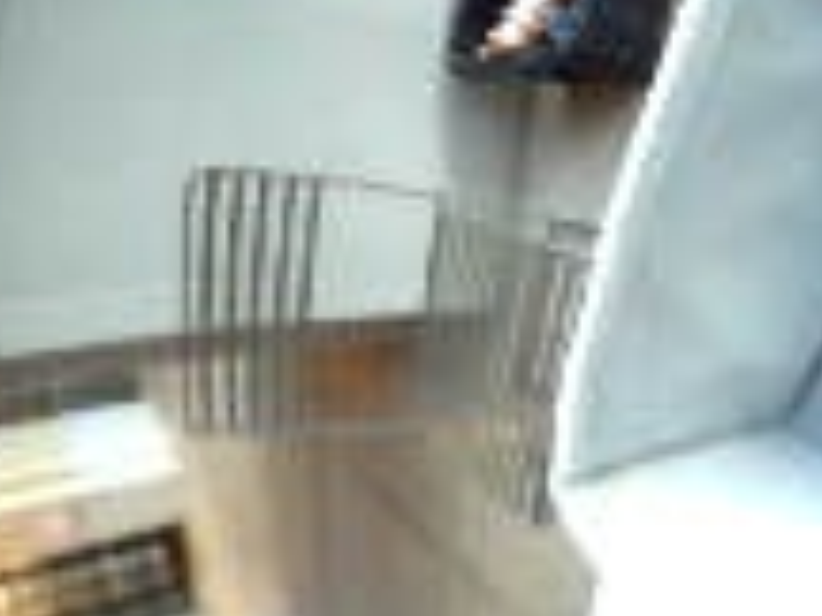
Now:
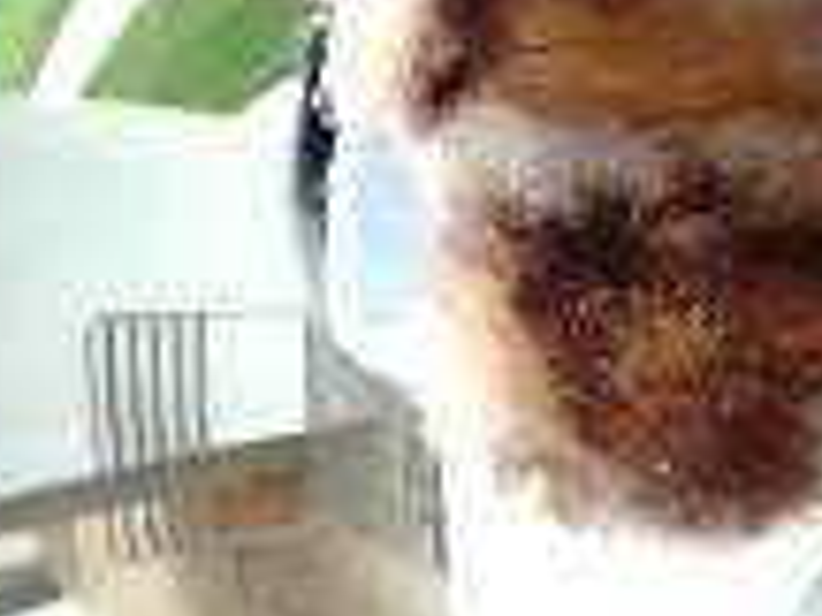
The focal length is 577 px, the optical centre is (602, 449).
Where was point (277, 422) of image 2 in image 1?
[388, 298]
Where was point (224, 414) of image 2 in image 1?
[329, 286]
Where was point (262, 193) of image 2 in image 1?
[412, 47]
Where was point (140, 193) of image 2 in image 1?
[272, 31]
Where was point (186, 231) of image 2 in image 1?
[318, 79]
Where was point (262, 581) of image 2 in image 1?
[339, 437]
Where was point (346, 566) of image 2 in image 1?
[427, 448]
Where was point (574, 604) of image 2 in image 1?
out of view
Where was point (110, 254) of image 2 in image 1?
[228, 95]
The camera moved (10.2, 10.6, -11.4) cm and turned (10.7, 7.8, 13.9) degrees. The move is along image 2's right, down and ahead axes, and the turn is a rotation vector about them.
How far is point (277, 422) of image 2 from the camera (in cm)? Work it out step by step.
Match in image 1: (388, 298)
Lens distortion: too large to triangulate
Depth by eye ≈ 130.0 cm
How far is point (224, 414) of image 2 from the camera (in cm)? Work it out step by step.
Match in image 1: (329, 286)
Lens distortion: too large to triangulate
Depth by eye ≈ 118.1 cm
